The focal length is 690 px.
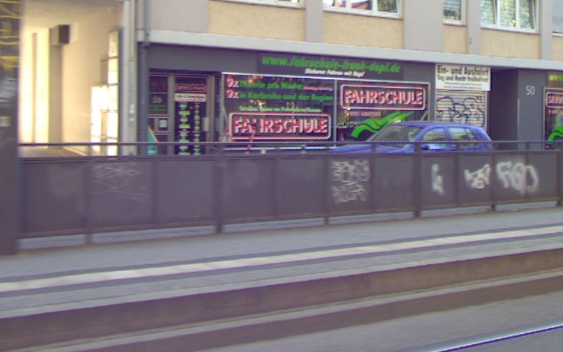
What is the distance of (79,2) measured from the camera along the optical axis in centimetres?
1673

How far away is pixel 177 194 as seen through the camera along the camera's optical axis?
23.7 ft

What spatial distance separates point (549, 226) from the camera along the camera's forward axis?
753cm

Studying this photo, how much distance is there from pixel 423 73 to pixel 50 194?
16186 millimetres

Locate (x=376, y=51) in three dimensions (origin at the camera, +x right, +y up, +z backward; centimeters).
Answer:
(273, 344, -1959)

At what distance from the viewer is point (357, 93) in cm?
1964

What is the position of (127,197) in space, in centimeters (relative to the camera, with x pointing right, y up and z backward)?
(-156, -20, -695)

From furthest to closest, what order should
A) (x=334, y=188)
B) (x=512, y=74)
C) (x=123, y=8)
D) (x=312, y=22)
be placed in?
(x=512, y=74)
(x=312, y=22)
(x=123, y=8)
(x=334, y=188)

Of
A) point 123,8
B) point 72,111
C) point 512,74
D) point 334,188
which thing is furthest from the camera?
point 512,74

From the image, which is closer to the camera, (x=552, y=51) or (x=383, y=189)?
(x=383, y=189)

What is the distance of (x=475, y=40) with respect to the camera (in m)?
21.8

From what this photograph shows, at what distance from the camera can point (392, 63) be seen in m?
20.3

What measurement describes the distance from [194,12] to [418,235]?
11199 millimetres

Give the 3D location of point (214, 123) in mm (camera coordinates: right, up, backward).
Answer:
(-1788, 1341, -17998)

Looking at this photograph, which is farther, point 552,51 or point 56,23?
point 552,51

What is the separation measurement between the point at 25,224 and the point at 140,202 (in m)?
1.14

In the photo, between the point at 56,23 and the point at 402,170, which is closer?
the point at 402,170

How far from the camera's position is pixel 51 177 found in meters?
6.55

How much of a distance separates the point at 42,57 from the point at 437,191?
15744 mm

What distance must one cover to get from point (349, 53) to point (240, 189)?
41.4ft

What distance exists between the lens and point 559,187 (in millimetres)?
10530

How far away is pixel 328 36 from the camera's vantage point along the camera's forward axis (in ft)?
62.0

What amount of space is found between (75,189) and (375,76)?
14452 millimetres
